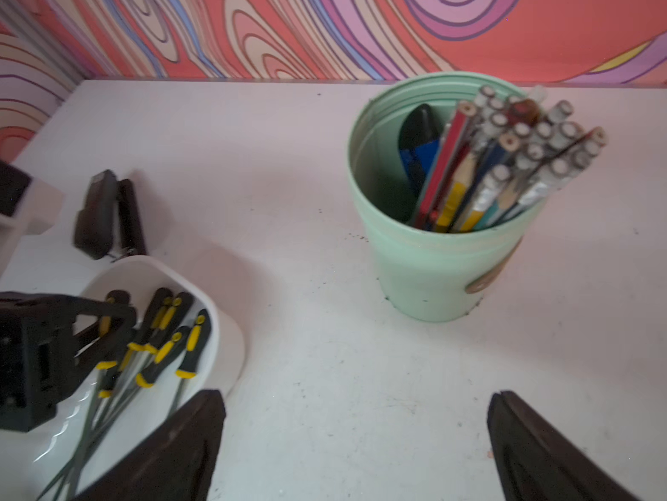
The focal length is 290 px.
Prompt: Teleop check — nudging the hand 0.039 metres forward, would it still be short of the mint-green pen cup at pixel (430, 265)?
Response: yep

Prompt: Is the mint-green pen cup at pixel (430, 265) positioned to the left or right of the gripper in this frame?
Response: right

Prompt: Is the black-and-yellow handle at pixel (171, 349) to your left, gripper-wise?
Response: yep

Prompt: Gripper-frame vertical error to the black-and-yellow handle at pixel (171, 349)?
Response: down: 12.6 centimetres

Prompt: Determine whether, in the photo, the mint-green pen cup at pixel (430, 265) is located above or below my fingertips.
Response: above

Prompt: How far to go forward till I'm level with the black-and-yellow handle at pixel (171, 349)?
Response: 14.9 centimetres

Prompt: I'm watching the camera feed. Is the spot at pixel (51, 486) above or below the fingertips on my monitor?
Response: below

